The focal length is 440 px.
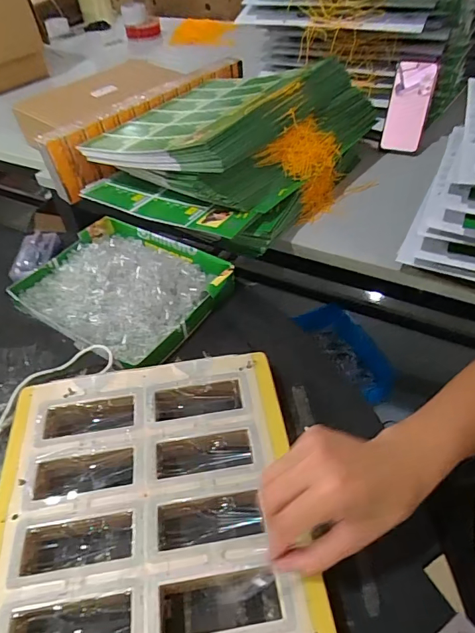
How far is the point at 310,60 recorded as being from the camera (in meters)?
0.915

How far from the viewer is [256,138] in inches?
24.56

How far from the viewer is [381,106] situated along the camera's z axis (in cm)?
87.4

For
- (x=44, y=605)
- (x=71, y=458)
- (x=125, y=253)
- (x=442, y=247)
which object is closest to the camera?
(x=44, y=605)

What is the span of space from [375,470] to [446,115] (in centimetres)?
86.8

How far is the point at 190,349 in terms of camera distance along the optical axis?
1.782 ft

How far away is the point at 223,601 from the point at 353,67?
3.053 ft

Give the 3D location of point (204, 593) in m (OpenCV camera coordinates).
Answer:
(-0.028, 0.237, 0.375)

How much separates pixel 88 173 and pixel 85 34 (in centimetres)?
124.6

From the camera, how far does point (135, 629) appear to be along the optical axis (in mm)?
329

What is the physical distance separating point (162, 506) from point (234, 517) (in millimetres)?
65

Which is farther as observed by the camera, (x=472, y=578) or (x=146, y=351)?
(x=146, y=351)

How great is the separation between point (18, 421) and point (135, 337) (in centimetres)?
16.4

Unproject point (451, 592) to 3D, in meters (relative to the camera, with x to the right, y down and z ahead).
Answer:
(0.181, 0.234, 0.371)

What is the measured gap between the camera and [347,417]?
49.1 cm

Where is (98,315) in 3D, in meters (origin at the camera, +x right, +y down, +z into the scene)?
(-0.186, -0.001, 0.586)

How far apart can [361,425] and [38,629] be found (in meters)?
0.346

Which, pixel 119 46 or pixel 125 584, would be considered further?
pixel 119 46

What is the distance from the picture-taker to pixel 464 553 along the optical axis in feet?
1.278

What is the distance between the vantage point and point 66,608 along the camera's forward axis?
341 mm

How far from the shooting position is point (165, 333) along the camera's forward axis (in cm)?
56.9

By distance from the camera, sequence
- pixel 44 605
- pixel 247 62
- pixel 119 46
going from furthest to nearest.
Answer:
pixel 119 46
pixel 247 62
pixel 44 605
